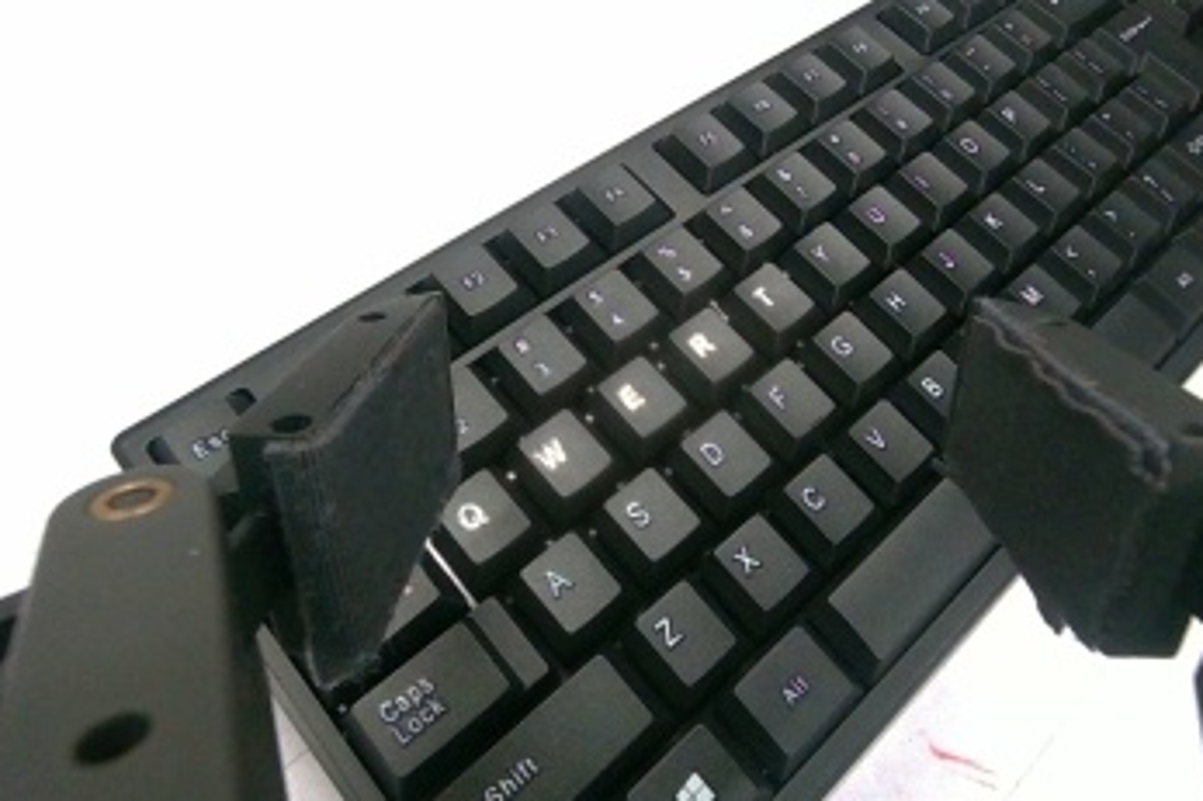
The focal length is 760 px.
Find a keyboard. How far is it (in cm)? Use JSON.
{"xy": [715, 566], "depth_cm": 13.5}
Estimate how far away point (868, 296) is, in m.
0.164
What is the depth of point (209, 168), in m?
0.181
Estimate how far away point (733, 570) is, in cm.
13.4
